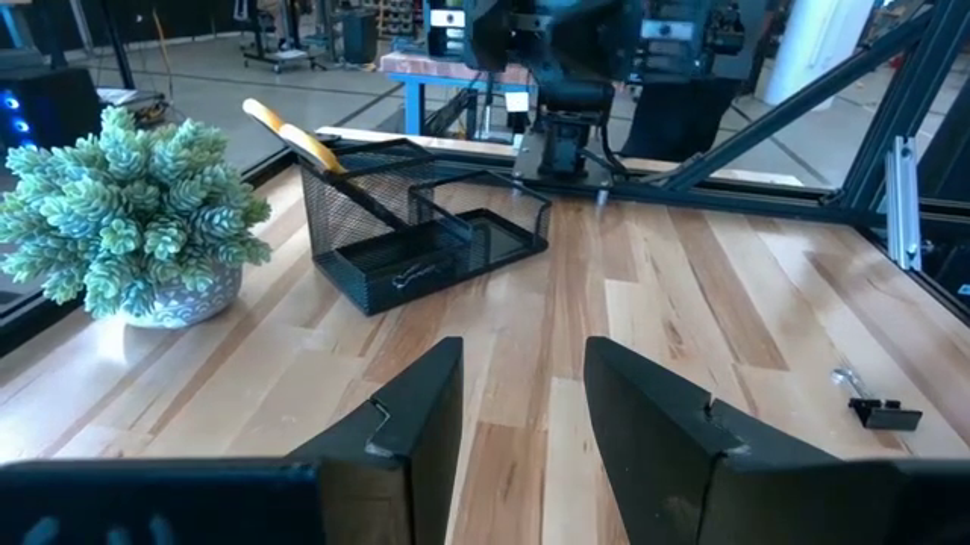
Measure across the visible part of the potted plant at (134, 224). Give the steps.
Physical size ≈ 11.8 cm
Edges: (120, 313), (150, 130)
Apparent size = √((150 − 120)² + (313 − 130)²) = 185 px
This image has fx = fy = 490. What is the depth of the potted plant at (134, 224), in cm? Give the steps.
Distance = focal length × physical size ÷ apparent size = 490 × 11.8 ÷ 185 = 31.3 cm
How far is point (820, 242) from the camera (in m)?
0.555
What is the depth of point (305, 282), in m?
0.422
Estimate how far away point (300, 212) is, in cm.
54.0
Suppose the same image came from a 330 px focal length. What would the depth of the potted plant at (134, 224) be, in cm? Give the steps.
Distance = focal length × physical size ÷ apparent size = 330 × 11.8 ÷ 185 = 21.0 cm
